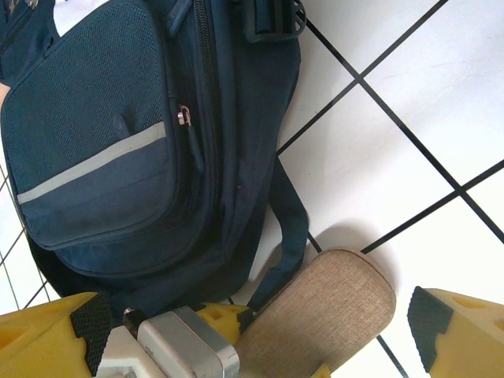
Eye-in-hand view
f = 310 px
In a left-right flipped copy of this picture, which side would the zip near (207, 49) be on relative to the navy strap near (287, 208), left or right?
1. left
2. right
2.
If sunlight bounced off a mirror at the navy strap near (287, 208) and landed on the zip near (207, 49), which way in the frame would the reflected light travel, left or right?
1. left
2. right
1.
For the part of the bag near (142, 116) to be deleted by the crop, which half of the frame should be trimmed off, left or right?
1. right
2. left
2.
